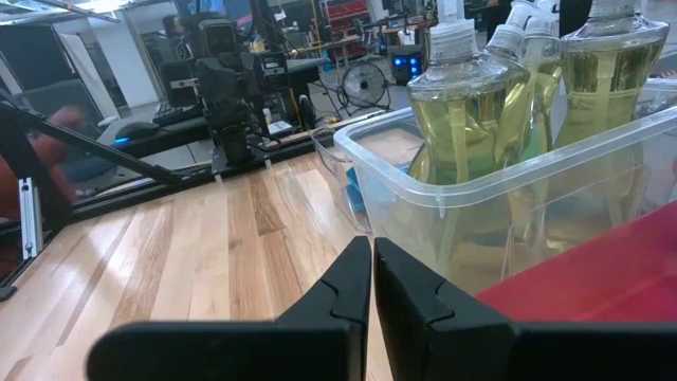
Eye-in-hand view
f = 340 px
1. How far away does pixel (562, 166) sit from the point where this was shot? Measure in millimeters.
~224 millimeters.
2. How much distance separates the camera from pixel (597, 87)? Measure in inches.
~10.8 inches.
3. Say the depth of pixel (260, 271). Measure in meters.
~0.422 meters.
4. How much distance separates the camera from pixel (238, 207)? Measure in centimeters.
~57.8 centimeters.
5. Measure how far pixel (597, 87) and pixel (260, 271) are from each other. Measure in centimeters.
~38.3 centimeters.
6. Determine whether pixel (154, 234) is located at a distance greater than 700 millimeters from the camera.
No.
